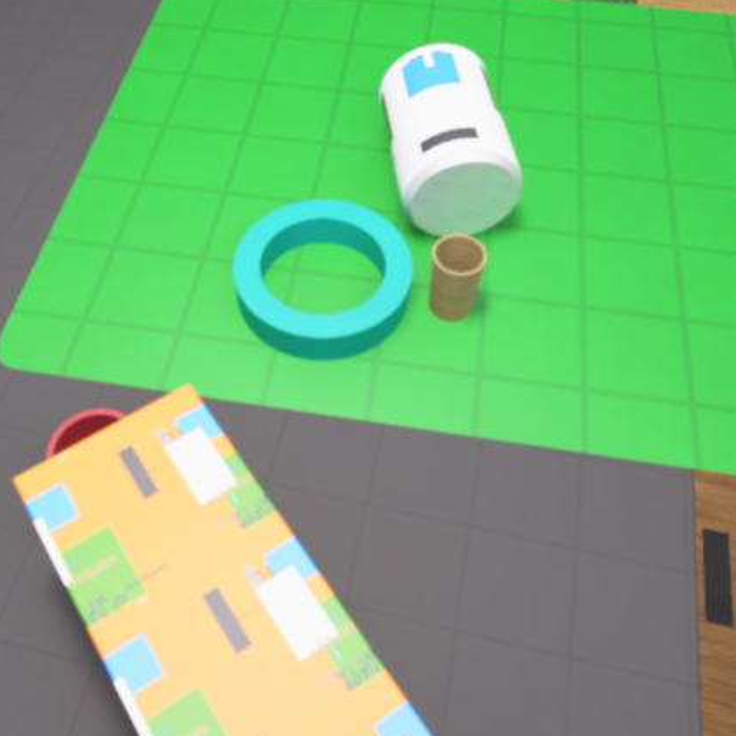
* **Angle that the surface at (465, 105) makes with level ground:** 9°
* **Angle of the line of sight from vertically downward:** 33°
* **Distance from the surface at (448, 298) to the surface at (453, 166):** 8 cm
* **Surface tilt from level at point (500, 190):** 90°
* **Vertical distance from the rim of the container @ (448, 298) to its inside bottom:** 4 cm
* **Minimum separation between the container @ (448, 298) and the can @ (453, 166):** 4 cm
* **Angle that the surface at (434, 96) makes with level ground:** 19°
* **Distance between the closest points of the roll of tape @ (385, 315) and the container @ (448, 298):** 1 cm
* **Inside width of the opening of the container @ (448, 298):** 3 cm
